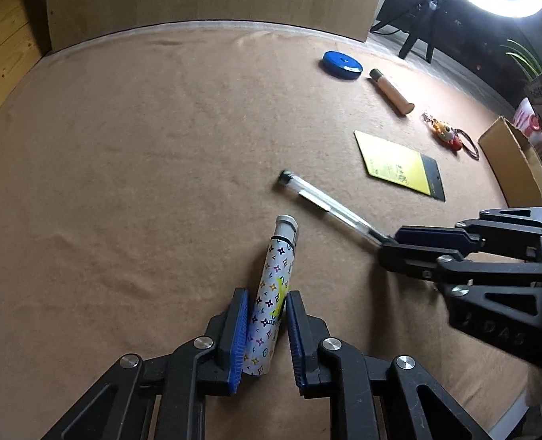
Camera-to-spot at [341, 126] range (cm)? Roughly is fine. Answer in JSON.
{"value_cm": 20}

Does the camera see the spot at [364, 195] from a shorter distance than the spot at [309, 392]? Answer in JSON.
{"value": false}

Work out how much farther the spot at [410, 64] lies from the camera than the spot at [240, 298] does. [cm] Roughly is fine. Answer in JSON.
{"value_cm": 23}

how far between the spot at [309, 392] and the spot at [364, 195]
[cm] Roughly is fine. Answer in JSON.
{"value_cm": 14}

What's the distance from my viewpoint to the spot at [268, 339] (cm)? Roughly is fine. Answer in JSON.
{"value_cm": 10}

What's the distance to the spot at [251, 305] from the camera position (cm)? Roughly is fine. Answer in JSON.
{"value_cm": 12}

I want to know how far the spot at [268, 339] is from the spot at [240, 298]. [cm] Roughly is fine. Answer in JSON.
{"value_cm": 2}

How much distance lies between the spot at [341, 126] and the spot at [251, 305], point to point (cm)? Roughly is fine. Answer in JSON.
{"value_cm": 16}

